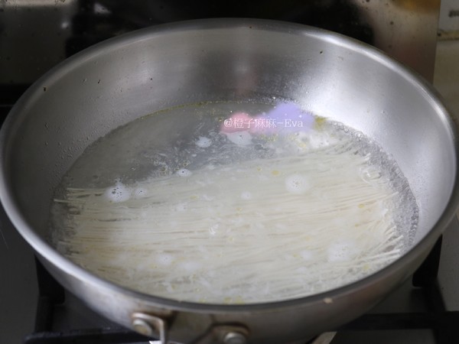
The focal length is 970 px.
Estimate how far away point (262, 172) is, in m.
0.645
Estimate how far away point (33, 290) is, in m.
0.607
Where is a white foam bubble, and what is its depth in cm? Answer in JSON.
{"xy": [342, 251], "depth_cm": 59.0}
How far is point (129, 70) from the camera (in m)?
0.669
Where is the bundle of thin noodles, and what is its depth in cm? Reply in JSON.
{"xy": [239, 228], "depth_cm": 60.3}
